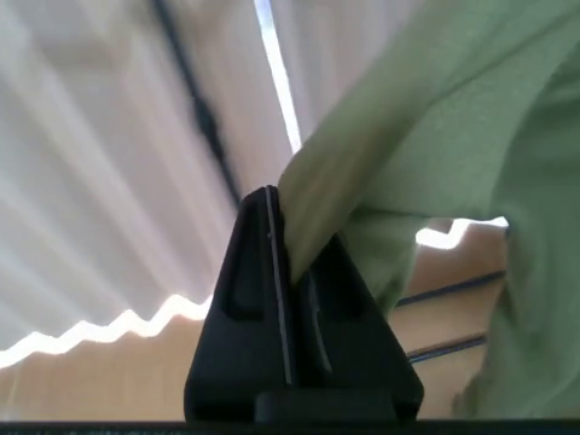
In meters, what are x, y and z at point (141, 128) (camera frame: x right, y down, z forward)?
(-0.317, -0.189, 0.803)

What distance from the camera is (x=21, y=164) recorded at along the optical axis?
2.566 feet

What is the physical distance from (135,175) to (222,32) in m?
0.396

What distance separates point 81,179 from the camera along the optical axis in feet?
2.842

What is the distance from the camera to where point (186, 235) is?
3.475 feet

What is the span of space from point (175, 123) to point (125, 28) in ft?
0.665

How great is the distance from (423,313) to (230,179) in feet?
2.218

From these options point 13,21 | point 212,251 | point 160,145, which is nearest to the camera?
point 13,21

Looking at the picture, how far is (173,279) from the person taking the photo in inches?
45.91

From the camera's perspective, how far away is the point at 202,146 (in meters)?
0.852

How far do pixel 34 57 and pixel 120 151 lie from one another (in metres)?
0.242

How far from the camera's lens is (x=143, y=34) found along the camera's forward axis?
66.8 centimetres

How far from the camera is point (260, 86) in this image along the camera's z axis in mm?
774

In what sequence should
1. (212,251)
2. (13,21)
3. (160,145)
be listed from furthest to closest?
(212,251), (160,145), (13,21)

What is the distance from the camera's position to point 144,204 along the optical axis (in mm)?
958

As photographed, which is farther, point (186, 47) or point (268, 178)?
point (268, 178)

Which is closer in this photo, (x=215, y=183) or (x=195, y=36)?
(x=195, y=36)

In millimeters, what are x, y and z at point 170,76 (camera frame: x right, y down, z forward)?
(-231, -270, 732)

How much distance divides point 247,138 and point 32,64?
0.434 meters

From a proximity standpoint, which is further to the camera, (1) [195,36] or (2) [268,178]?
(2) [268,178]

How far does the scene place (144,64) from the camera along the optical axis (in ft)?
2.315

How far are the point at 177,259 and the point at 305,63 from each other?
2.149 ft

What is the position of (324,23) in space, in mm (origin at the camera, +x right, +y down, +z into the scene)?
(58, -347, 711)
